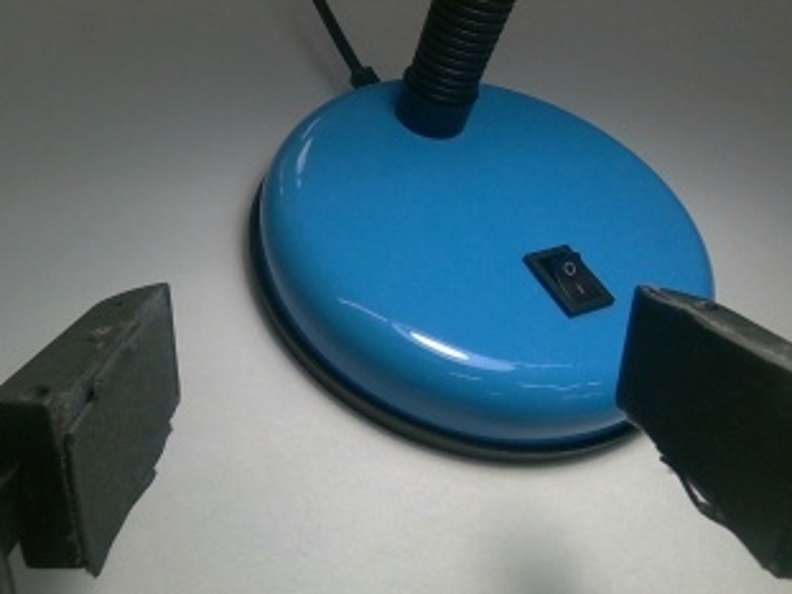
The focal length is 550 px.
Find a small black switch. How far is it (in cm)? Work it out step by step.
Position in the image: (569, 279)
Edge pixels: (545, 250), (592, 310)
Size in pixels = √((592 − 545)² + (310 − 250)²) = 76 px
True size ≈ 2.1 cm
Distance from the camera = focal length × true size / size in pixels = 550 × 2.1 / 76 = 15.2 cm
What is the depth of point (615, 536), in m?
0.131
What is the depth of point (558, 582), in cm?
12.3
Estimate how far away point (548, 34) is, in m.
0.299
